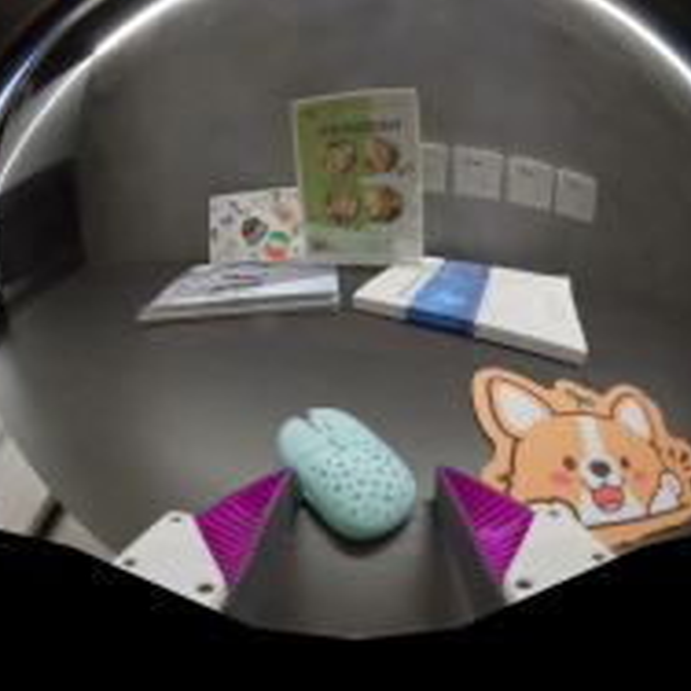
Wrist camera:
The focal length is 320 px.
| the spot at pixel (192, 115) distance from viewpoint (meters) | 0.538 |
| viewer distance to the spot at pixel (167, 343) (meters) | 0.360 |
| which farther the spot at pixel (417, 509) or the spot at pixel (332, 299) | spot at pixel (332, 299) |
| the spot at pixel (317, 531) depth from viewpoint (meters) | 0.166 |
